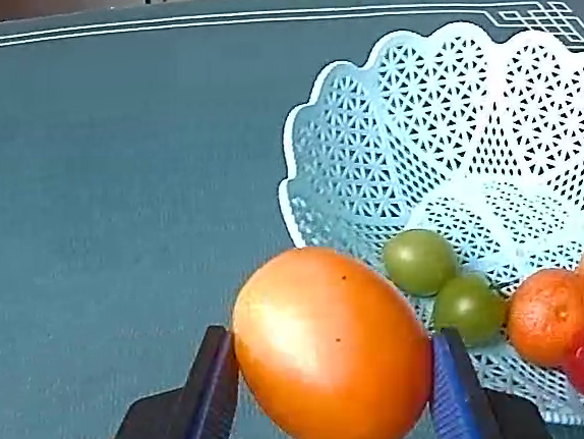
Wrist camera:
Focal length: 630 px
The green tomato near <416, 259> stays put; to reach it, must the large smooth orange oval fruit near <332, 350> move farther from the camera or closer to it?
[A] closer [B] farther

B

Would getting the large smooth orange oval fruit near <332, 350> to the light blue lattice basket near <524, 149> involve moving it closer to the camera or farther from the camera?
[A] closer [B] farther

B

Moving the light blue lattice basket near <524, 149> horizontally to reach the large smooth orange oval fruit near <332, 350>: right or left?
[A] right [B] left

B

